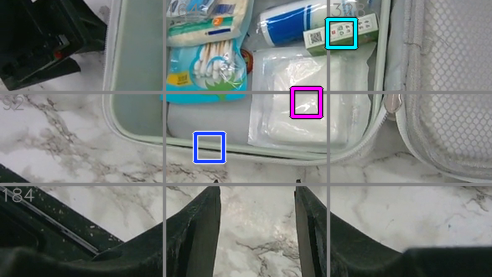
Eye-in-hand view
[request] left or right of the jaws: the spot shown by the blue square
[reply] Left
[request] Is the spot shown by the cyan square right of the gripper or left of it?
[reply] Right
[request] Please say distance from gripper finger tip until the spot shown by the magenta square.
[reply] 14.2 centimeters
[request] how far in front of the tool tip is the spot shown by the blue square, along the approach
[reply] 7.8 centimeters
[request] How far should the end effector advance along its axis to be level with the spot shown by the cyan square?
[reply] 15.1 centimeters
